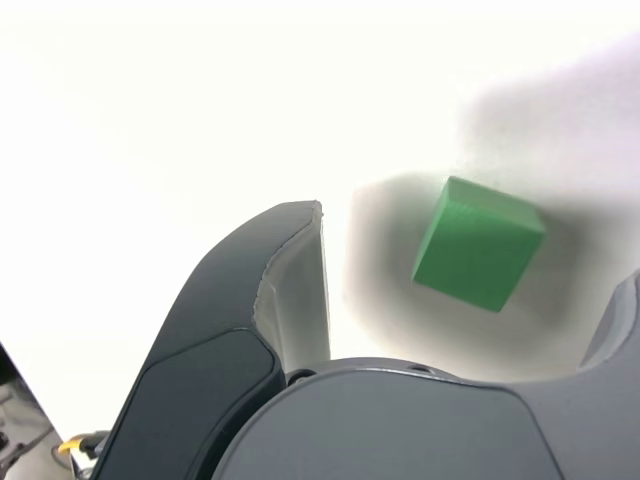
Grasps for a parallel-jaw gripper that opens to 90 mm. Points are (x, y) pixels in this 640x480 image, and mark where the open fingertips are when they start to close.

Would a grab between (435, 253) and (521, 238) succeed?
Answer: No

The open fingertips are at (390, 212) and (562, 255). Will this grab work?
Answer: Yes

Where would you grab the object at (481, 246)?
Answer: [[410, 209], [539, 257]]

